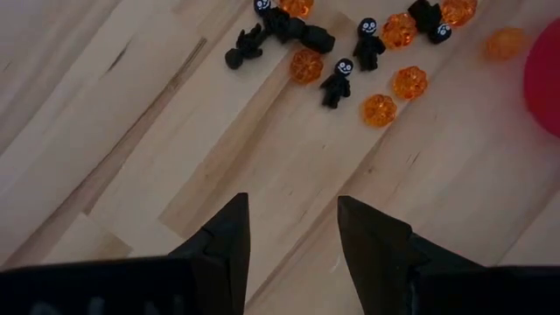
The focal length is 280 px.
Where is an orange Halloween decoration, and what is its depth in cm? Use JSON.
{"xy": [411, 81], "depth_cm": 20.5}
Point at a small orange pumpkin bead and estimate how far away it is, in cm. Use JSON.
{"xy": [306, 66], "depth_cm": 19.9}
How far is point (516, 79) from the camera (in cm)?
21.5
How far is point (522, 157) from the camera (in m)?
0.220
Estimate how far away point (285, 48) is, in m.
0.203
